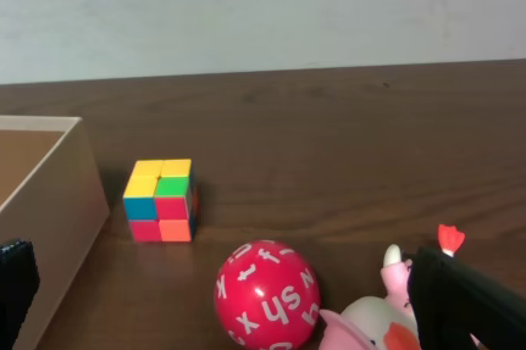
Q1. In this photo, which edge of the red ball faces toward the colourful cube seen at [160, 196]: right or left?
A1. left

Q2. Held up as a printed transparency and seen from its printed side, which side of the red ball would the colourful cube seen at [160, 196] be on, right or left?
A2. left

